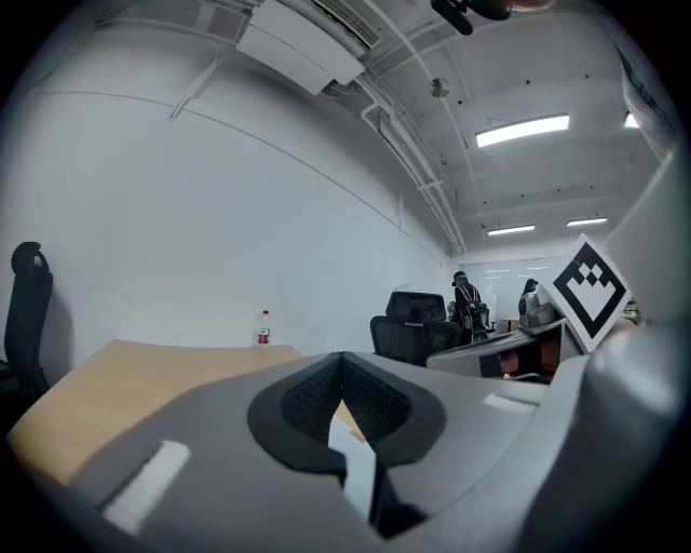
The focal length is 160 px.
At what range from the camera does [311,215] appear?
4.039ft

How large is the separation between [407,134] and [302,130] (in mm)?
1092

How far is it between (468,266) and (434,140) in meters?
4.372

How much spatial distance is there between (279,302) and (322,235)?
62.7 cm

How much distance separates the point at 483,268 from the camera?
14.925 feet

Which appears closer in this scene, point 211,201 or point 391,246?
point 211,201

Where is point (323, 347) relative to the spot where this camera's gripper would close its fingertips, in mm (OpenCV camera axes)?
(-162, 527, 1114)

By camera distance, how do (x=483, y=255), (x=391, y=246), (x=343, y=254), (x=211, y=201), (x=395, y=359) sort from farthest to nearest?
(x=483, y=255) > (x=391, y=246) > (x=343, y=254) > (x=395, y=359) > (x=211, y=201)

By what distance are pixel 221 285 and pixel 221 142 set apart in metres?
0.929

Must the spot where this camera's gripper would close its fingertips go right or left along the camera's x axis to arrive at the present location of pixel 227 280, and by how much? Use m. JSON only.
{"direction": "left", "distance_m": 0.648}

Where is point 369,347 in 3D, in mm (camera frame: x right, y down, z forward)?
(288, 780, 1639)

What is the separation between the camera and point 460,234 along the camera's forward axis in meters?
3.657

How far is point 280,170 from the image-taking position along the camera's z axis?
3.423 feet

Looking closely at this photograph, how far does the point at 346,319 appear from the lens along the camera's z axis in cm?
142.3

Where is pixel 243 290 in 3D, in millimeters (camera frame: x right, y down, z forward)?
(-574, 91, 857)

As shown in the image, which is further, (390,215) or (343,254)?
(390,215)

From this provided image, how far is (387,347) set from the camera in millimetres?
963

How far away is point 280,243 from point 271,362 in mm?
723

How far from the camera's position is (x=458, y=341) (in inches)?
30.69

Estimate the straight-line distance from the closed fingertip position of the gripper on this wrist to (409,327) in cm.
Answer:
88.4

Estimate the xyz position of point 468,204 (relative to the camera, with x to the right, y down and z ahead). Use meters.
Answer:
(3.790, -2.112, 4.005)

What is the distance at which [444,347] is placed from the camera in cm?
81.0

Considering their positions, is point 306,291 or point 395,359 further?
point 306,291

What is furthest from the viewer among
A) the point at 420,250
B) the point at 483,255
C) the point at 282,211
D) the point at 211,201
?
the point at 483,255

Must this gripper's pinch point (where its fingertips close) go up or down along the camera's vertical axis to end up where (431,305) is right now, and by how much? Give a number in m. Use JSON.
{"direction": "down", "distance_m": 0.119}

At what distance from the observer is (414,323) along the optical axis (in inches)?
32.82

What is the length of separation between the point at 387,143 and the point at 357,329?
81.29 inches
